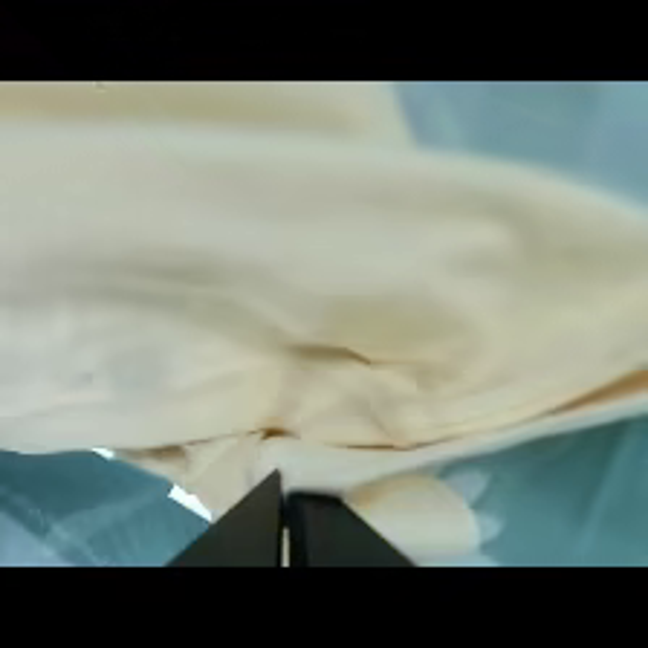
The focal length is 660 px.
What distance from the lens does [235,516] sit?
157 mm

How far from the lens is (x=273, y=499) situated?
170 millimetres

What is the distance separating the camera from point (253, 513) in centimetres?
15.9

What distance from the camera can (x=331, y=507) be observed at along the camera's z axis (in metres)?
0.164
